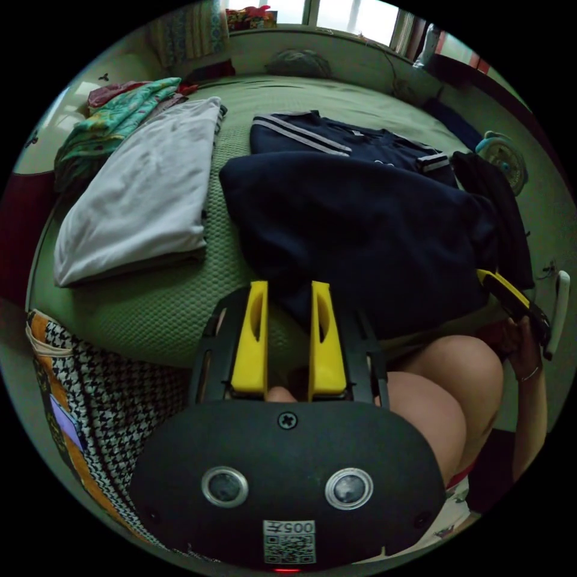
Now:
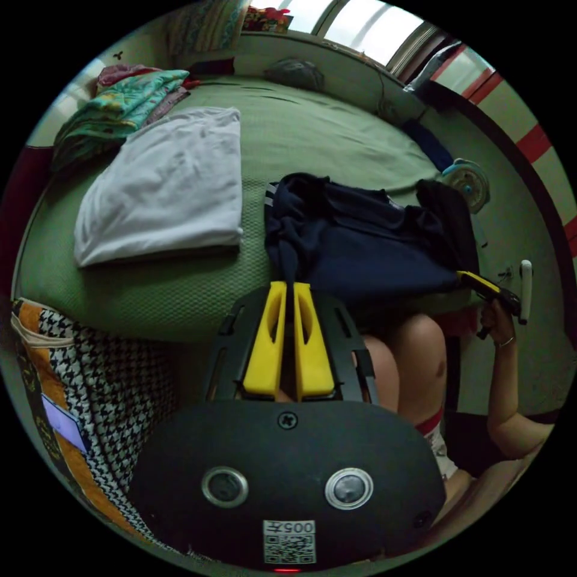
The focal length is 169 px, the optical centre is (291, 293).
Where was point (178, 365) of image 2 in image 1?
[189, 374]
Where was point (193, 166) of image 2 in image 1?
[156, 163]
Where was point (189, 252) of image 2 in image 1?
[145, 264]
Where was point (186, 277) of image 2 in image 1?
[147, 294]
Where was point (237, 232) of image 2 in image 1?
[192, 233]
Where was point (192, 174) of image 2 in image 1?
[153, 171]
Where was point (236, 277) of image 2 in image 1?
[198, 293]
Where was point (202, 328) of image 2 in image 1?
[169, 353]
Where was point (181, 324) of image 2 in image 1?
[148, 347]
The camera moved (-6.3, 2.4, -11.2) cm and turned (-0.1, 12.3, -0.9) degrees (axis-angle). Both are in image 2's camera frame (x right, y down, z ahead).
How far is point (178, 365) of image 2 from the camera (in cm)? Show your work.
Match in image 1: (189, 374)
Lens distortion: too large to triangulate
Depth ≈ 59.9 cm
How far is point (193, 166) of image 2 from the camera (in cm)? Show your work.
Match in image 1: (156, 163)
Lens distortion: too large to triangulate
Depth ≈ 23.2 cm
